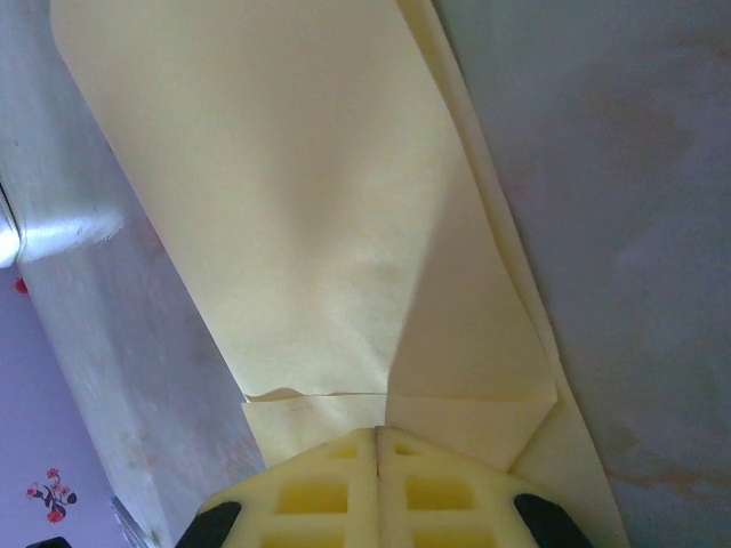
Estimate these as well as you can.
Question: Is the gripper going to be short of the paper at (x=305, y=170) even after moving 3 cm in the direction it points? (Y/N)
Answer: N

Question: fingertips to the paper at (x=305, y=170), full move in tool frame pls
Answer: 1.4 cm left, 5.5 cm up and 1.4 cm forward

